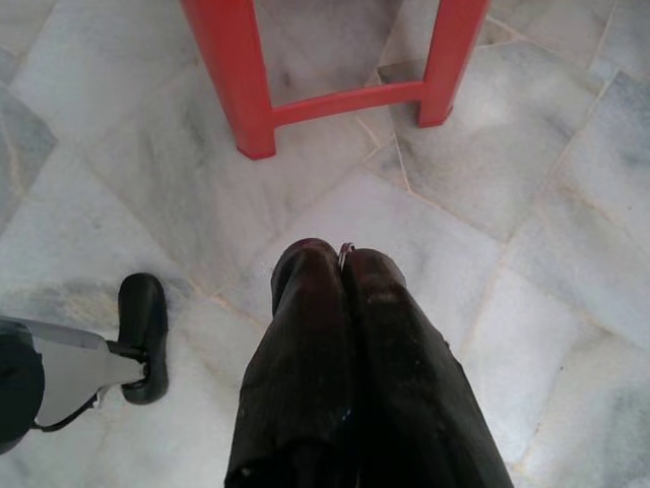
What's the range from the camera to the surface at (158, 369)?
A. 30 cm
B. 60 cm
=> B.
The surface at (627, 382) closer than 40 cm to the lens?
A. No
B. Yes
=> A.
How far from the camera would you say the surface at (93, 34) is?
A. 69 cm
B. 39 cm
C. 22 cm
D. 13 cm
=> A.
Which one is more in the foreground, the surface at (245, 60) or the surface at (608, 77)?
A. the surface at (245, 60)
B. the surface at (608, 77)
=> A.
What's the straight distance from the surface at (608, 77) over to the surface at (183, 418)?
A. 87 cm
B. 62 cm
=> A.
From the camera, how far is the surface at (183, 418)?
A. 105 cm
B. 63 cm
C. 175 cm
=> B.
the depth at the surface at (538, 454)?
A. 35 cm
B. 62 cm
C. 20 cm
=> B.
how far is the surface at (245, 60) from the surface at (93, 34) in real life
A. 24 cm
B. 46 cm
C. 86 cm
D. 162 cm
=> B.
